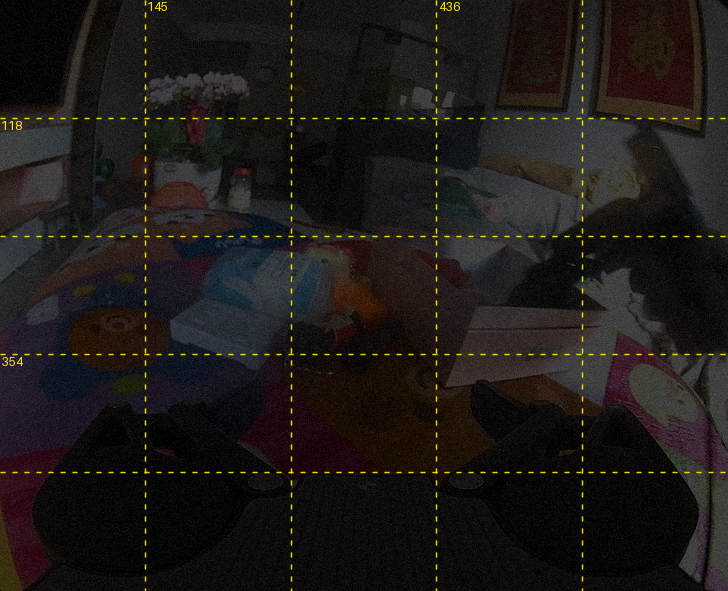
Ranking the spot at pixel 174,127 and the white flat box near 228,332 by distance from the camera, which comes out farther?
spot at pixel 174,127
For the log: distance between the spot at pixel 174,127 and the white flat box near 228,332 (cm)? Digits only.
106.1
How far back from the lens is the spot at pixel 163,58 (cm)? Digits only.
284.0
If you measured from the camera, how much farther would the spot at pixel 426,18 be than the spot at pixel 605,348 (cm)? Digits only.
235.9
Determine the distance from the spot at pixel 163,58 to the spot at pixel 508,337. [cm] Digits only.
476.0
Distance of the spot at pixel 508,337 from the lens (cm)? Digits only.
23.8
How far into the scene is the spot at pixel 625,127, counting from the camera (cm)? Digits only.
114.6
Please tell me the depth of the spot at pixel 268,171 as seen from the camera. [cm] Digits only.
384.9
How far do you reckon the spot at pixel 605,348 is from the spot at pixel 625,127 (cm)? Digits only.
156.5
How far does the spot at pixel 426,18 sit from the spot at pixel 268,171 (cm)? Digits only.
263.1
